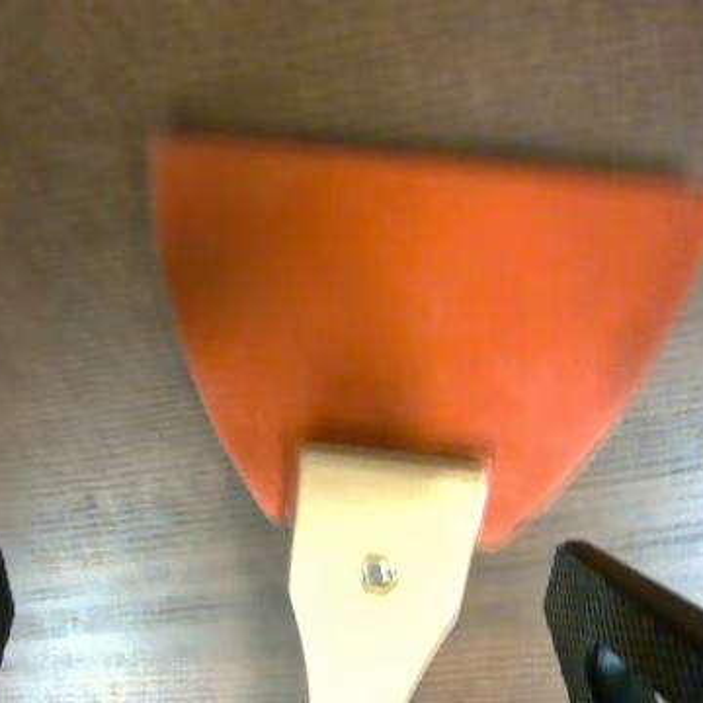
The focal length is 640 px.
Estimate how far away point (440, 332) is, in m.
0.120
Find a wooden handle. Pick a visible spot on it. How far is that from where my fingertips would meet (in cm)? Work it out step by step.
Where the fingertips would meet: at (278, 577), depth: about 9.5 cm
Wooden handle: at (391, 506), depth: about 12.0 cm
Forward = object depth - fingertip depth = 12.0 - 9.5 = 2.5 cm
Right of the fingertips: about 2.1 cm
Down from the fingertips: about -0.5 cm
Distance = sqrt(forward^2 + right^2 + down^2) = sqrt(2.5^2 + 2.1^2 + (-0.5)^2) = 3.3 cm
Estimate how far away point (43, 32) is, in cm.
11.6
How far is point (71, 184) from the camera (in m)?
0.124
